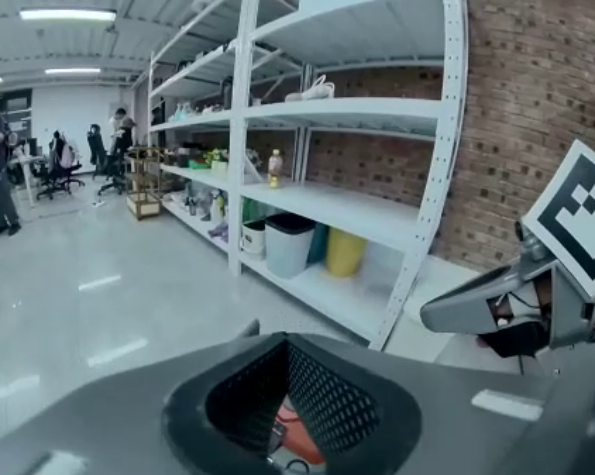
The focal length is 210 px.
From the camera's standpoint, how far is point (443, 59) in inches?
30.38

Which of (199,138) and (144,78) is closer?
(199,138)

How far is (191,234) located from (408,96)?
2005 mm

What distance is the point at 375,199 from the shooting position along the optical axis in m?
1.202

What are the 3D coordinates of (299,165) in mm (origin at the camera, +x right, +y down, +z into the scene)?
(19, -541, 1544)

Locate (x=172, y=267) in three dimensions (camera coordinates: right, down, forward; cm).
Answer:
(-87.3, 21.3, 134.4)

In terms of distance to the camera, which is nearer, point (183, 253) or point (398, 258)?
point (398, 258)

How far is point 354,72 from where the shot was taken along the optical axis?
1163 millimetres

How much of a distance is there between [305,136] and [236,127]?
1.943 ft

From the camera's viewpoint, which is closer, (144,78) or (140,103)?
(144,78)

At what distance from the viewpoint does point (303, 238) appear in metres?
1.023

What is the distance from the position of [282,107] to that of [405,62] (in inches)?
31.13

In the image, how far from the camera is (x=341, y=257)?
1.103 metres

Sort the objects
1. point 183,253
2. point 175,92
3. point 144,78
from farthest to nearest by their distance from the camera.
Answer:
point 144,78 → point 175,92 → point 183,253

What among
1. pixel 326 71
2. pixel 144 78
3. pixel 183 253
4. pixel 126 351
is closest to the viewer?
pixel 126 351

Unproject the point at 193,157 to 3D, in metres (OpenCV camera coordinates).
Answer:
(-0.956, -0.748, 1.763)

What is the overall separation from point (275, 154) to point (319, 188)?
39.7 cm

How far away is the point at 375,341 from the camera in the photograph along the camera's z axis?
2.598 ft

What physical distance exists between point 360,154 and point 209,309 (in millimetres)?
1313

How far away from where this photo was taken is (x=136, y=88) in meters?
4.148

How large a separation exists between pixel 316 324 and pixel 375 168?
3.287 feet

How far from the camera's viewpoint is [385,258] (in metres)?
1.346

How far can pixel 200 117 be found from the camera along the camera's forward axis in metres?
1.257
